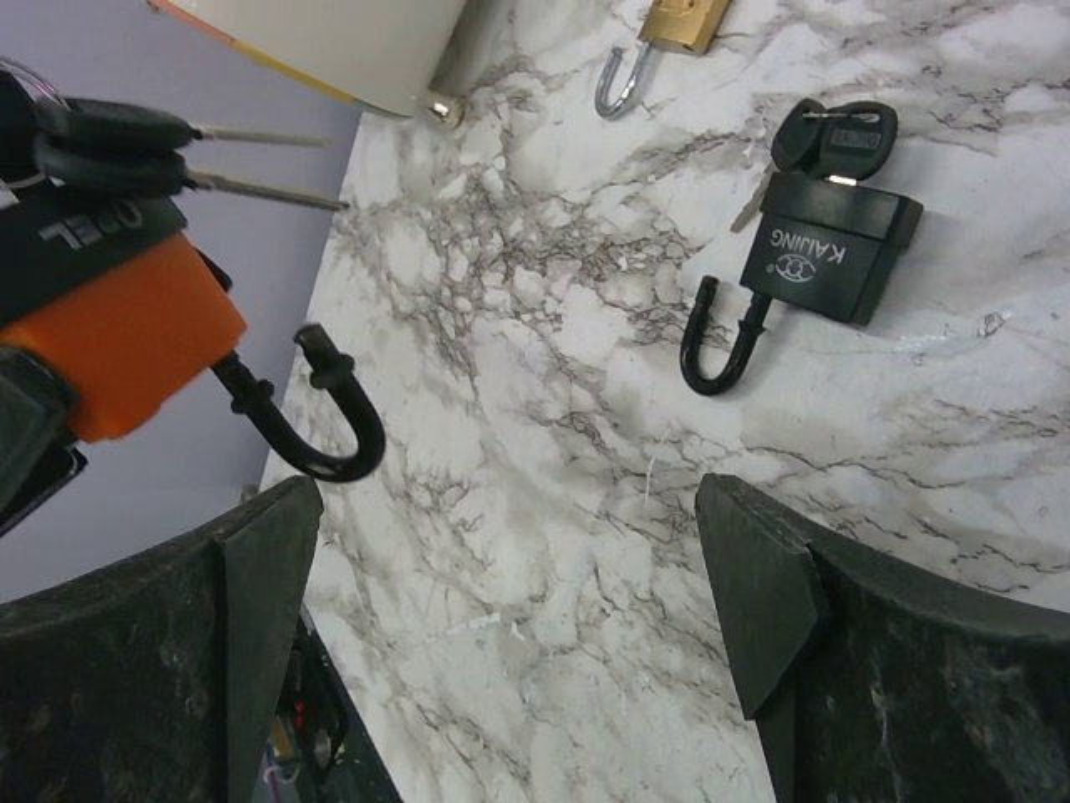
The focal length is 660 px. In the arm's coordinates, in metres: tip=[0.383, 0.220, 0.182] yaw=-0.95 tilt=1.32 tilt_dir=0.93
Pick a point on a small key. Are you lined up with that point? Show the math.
Small key: pixel (97, 124)
Spot straight below the gripper: (844, 529)
Offset right in the picture ≈ -0.002 m
Offset up in the picture ≈ 0.053 m
Picture right, in the arm's axes = (cos(yaw), sin(yaw)) = (cos(-0.95), sin(-0.95)) = (0.582, -0.813)
Picture up, in the arm's axes = (-sin(yaw), cos(yaw)) = (0.813, 0.582)
Move = offset right × picture right + offset up × picture up = -0.002 × (0.582, -0.813) + 0.053 × (0.813, 0.582) = (0.042, 0.032) m
New position = tip + move = (0.383, 0.220) + (0.042, 0.032) = (0.425, 0.252) m
Distance to move = √(0.042² + 0.032²) = 0.053 m
Lined up (within 0.02 m)? 0.053 ≥ 0.02, so no
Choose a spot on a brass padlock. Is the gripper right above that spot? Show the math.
Brass padlock: pixel (686, 25)
Spot straight below the gripper: (844, 529)
Offset right in the picture ≈ -0.030 m
Offset up in the picture ≈ 0.254 m
Picture right, in the arm's axes = (cos(yaw), sin(yaw)) = (cos(-0.95), sin(-0.95)) = (0.582, -0.813)
Picture up, in the arm's axes = (-sin(yaw), cos(yaw)) = (0.813, 0.582)
Move = offset right × picture right + offset up × picture up = -0.030 × (0.582, -0.813) + 0.254 × (0.813, 0.582) = (0.189, 0.172) m
New position = tip + move = (0.383, 0.220) + (0.189, 0.172) = (0.572, 0.392) m
Distance to move = √(0.189² + 0.172²) = 0.256 m
Lined up (within 0.02 m)? 0.256 ≥ 0.02, so no
